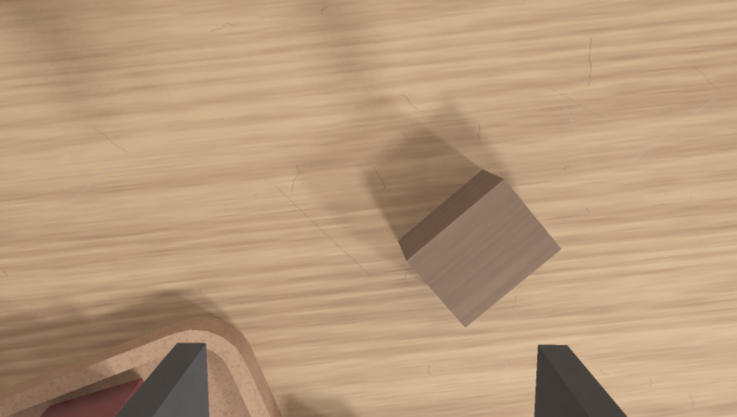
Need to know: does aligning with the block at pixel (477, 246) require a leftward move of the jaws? No
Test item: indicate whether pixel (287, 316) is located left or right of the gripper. Left
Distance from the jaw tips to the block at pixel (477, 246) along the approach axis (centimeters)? Roughly 5.5 centimeters
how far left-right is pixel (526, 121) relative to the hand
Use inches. Right: 2.3 inches
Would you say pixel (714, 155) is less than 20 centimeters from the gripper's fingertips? Yes
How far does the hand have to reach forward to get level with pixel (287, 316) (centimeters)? Roughly 8.2 centimeters
